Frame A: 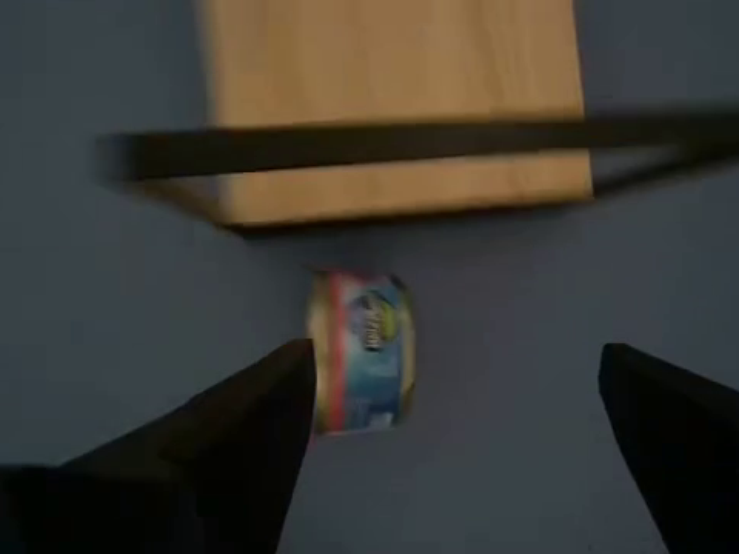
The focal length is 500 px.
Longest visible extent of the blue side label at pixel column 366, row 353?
Roughly 0.070 m
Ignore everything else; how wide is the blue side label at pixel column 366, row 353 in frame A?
Roughly 0.026 m
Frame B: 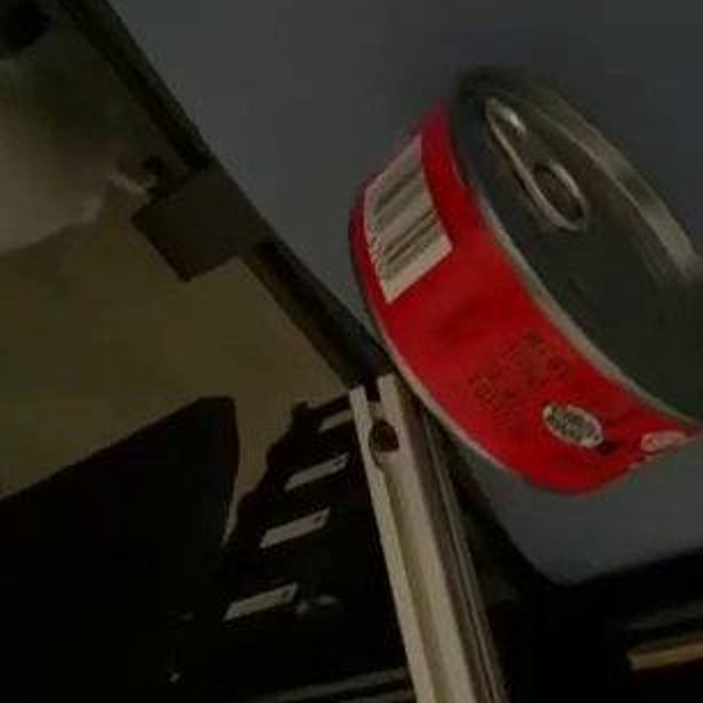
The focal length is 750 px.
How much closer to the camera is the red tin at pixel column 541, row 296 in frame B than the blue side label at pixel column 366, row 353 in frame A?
0.108 m
